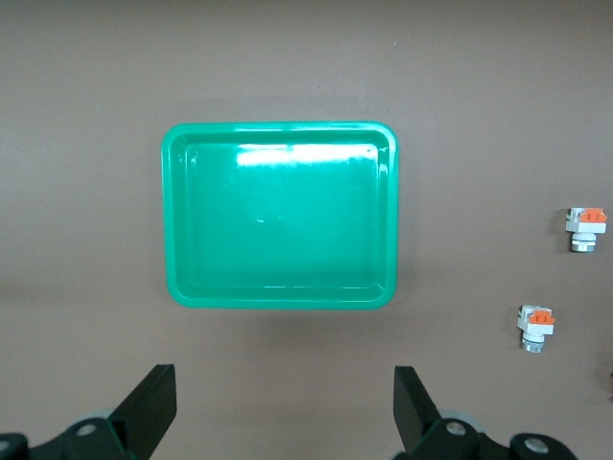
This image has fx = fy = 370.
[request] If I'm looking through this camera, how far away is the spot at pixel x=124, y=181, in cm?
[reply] The depth is 55.6 cm.
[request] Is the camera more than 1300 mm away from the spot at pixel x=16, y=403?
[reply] no
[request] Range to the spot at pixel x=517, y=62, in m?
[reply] Around 0.513 m.
